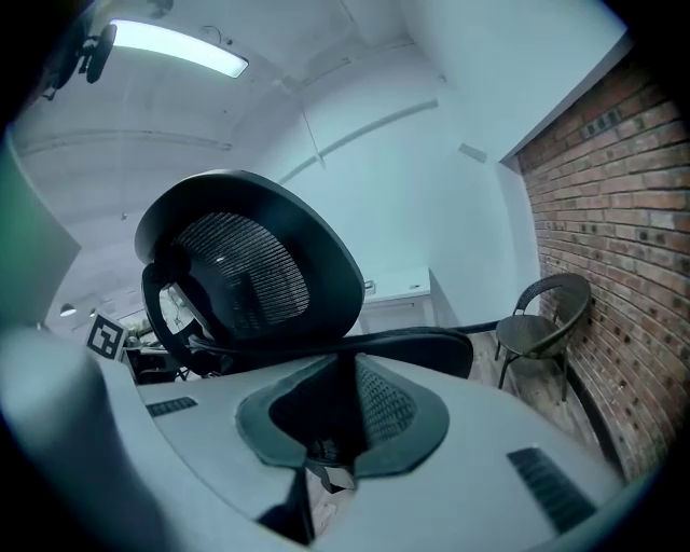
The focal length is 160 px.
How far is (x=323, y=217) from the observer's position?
1.736 metres

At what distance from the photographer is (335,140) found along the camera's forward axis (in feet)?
4.567

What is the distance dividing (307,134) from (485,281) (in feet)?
7.867

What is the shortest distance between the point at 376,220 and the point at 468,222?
0.825 meters

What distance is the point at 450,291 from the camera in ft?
4.522

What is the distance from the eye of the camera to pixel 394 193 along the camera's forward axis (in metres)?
1.360

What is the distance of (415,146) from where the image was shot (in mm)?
1145

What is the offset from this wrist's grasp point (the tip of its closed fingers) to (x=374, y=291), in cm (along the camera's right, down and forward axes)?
(19.7, 6.4, 100.6)

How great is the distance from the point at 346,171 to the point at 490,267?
5.360 ft

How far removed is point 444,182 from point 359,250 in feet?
3.344

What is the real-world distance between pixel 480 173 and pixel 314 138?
1683 millimetres

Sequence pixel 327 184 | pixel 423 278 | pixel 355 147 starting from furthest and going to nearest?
pixel 327 184
pixel 355 147
pixel 423 278

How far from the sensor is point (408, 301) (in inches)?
37.87

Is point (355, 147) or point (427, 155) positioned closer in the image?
point (427, 155)

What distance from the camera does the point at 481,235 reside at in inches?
44.63

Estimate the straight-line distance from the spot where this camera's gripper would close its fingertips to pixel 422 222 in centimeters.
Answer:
148.9

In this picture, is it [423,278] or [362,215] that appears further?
[362,215]

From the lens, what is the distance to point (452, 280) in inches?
52.99

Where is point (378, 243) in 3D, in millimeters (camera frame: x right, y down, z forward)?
(311, -312, 1558)

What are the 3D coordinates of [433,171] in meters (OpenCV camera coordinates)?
(0.742, -0.883, 1.157)

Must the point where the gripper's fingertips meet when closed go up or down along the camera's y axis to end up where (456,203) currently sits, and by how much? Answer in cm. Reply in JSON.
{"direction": "up", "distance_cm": 66.0}

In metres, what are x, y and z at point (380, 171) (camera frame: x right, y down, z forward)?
(0.305, -0.959, 1.348)

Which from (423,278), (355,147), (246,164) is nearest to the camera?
(423,278)

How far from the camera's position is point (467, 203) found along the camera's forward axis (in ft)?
3.658

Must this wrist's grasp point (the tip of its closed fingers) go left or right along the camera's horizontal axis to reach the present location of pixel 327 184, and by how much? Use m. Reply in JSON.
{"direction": "left", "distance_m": 0.208}

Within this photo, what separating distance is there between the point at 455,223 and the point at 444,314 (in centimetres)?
87.0

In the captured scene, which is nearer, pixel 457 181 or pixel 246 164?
pixel 457 181
